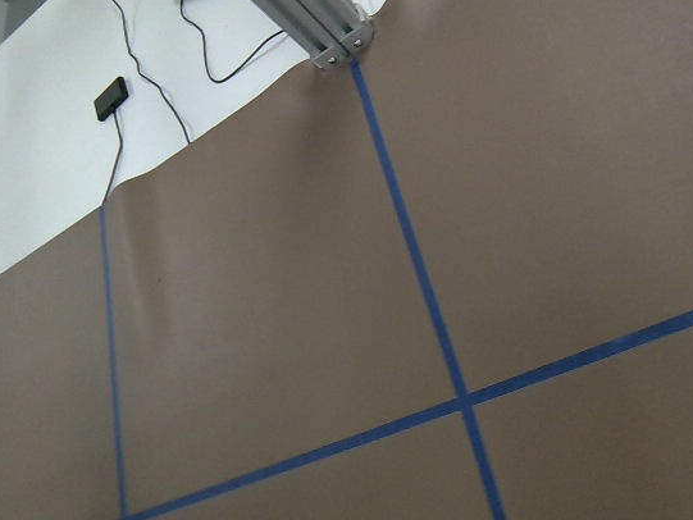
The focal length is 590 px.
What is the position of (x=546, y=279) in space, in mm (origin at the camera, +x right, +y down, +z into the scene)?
(152, 15, 445)

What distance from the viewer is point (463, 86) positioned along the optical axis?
52.2 centimetres

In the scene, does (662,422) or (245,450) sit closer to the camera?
(662,422)

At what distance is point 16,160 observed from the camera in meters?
1.031

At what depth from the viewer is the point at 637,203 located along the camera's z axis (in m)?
0.428

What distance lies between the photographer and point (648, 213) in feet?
1.387

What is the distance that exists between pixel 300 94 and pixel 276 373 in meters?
0.284

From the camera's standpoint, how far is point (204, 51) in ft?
2.857

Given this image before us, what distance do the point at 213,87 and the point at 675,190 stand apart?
631 mm

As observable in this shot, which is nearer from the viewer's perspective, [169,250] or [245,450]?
[245,450]

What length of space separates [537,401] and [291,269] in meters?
0.251

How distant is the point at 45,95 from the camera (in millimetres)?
1041

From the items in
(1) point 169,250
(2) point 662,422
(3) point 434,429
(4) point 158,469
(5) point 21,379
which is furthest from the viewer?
(5) point 21,379

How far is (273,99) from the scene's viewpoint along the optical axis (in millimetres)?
628

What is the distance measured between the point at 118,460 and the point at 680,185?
0.565 m

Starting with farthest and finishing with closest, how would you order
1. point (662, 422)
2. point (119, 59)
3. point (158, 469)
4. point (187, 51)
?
point (119, 59) > point (187, 51) > point (158, 469) > point (662, 422)

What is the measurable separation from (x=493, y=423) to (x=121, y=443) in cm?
38.3

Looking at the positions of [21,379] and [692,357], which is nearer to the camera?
[692,357]

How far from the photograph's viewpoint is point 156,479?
22.51 inches

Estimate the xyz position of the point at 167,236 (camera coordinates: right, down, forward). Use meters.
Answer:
(-0.196, -0.026, 0.651)

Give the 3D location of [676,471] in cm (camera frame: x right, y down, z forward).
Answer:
(21.3, 13.7, 37.4)

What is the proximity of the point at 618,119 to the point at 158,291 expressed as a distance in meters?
0.472

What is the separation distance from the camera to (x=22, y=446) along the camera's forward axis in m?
0.673
